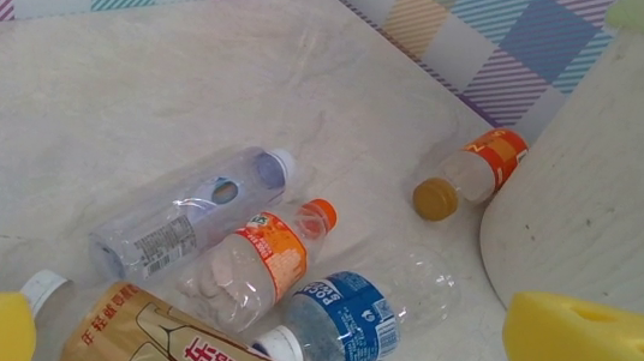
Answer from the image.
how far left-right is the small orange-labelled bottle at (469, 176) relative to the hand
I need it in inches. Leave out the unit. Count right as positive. 8.2
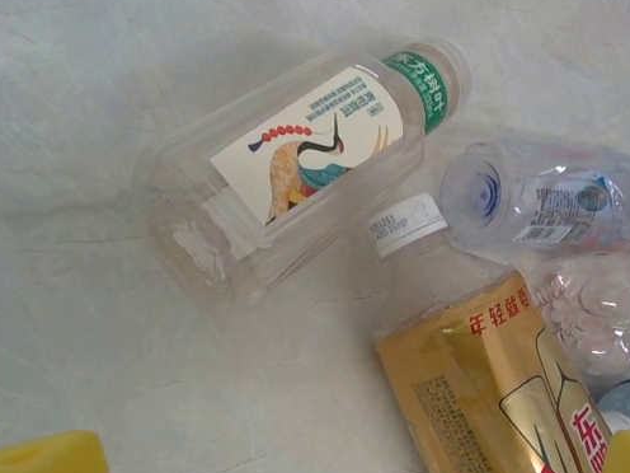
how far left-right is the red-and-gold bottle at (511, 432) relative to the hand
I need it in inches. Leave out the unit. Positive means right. 2.1
